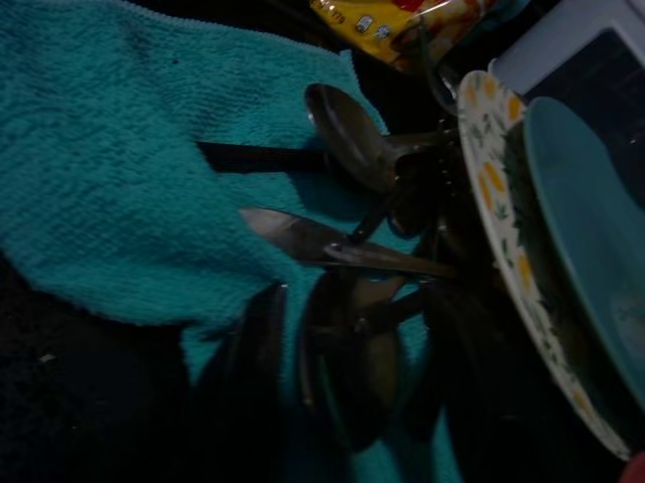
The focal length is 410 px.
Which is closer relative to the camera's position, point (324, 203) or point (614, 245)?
point (324, 203)

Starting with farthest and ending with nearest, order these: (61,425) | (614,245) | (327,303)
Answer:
(614,245)
(327,303)
(61,425)

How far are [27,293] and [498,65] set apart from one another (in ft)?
1.19

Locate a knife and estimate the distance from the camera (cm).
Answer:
(344, 248), 12.1 cm

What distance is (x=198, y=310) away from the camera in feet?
0.30

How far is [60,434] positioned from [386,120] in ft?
0.62

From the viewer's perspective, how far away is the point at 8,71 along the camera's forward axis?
9.3 cm

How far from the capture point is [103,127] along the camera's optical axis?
101mm

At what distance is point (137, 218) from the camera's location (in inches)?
3.79

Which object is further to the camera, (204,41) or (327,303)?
(204,41)

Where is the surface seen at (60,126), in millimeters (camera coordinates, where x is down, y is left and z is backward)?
(-25, 62, -95)

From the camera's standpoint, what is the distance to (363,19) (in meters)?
0.23

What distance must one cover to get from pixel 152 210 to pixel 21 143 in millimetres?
31

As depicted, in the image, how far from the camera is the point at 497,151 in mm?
179

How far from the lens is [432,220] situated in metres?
0.18

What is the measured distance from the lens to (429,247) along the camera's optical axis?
159mm

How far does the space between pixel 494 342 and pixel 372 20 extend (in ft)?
0.68

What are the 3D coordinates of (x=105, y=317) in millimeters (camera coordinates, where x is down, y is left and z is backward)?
(18, 47, -86)
